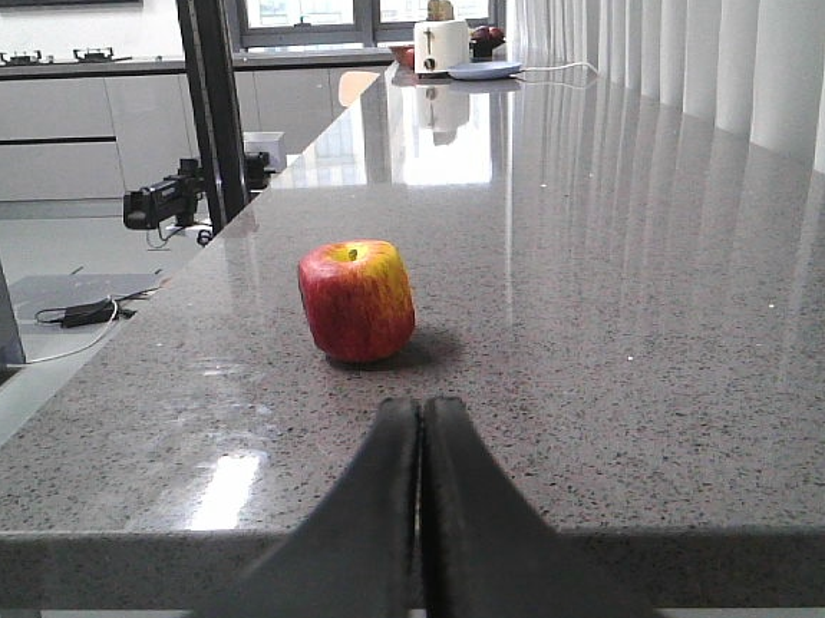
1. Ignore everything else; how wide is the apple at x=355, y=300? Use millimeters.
Close to 64 mm.
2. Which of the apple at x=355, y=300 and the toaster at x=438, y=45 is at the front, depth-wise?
Should be the apple.
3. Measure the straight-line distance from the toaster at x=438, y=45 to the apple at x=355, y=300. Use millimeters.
Around 1948 mm, point to point.
